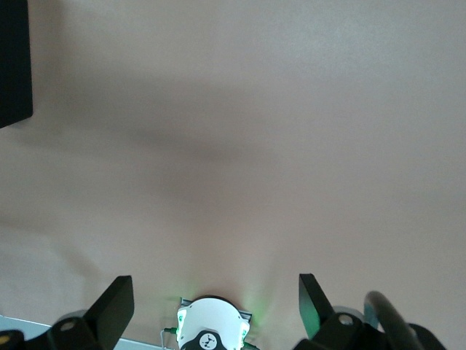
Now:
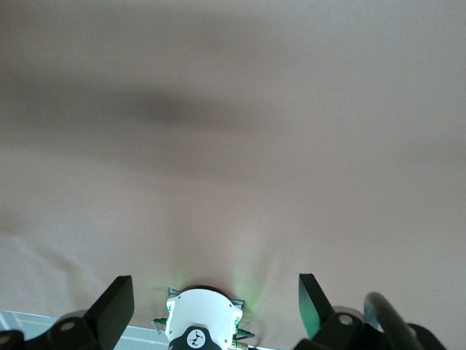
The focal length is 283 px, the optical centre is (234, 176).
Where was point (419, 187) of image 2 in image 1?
[410, 206]
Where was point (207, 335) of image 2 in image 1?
[218, 339]
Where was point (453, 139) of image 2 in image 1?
[436, 164]
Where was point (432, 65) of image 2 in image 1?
[415, 105]
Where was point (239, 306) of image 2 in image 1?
[246, 320]
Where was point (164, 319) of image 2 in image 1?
[174, 329]
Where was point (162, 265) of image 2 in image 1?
[177, 273]
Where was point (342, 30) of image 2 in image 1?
[348, 75]
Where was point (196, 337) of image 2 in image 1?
[209, 340]
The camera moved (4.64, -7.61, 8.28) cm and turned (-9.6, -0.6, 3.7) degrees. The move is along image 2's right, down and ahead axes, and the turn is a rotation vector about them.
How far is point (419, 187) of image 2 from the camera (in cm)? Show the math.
Same point in image 1: (410, 206)
Lens distortion: small
With the camera's turn undone = (410, 206) rotated by (9.6, 0.6, -3.7) degrees = (414, 147)
Disparity in y = 147 - 187 = -40 px
Pixels from centre = 147 - 176 = -29 px
Depth = (focal length * move down - pixels from centre * move ahead) / disparity = (283 * (-7.61) - (-29) * 8.28) / (-40) = (-2153.63 - (-240.12)) / (-40) = -1913.51 / (-40) = 47.8 cm
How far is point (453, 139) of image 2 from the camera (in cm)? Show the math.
Same point in image 1: (436, 164)
Lens distortion: small
With the camera's turn undone = (436, 164) rotated by (9.6, 0.6, -3.7) degrees = (443, 102)
Disparity in y = 102 - 139 = -37 px
Pixels from centre = 102 - 176 = -74 px
Depth = (focal length * move down - pixels from centre * move ahead) / disparity = (283 * (-7.61) - (-74) * 8.28) / (-37) = (-2153.63 - (-612.72)) / (-37) = -1540.91 / (-37) = 41.6 cm
